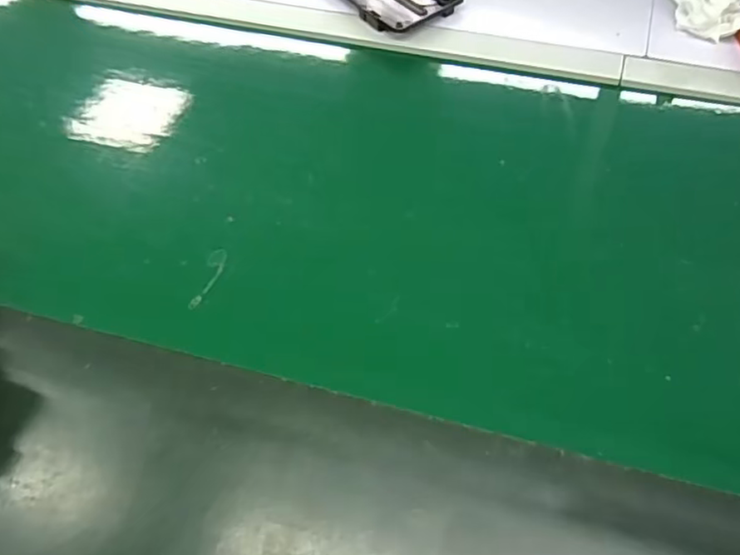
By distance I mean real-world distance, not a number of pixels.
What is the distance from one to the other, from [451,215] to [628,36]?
30.7cm

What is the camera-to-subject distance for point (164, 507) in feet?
1.389

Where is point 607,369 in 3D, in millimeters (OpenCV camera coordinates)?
(180, 69, 437)

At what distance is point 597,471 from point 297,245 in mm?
304

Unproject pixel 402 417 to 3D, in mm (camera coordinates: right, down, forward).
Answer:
(25, 98, 430)

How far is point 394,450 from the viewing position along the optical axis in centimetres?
41.8

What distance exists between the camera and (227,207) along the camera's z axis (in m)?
0.577

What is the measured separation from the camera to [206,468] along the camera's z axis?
43.1 cm

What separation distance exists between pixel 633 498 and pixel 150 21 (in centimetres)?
74.2

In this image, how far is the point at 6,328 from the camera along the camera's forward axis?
1.686 ft

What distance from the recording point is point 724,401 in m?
0.411

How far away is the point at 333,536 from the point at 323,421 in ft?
0.250

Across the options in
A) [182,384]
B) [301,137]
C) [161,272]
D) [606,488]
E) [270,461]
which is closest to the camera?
[606,488]

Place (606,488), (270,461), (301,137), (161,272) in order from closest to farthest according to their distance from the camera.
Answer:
(606,488) < (270,461) < (161,272) < (301,137)

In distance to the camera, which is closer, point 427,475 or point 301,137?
point 427,475

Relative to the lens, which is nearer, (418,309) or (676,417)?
(676,417)

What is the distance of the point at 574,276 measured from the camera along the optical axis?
495 mm

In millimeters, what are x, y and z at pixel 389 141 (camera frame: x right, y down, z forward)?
(23, -138, 608)

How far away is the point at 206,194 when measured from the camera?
1.932ft

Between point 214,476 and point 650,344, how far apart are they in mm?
329

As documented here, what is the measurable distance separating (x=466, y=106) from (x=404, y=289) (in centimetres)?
23.9

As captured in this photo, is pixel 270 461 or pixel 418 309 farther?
pixel 418 309

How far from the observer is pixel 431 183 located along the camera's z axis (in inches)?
22.80
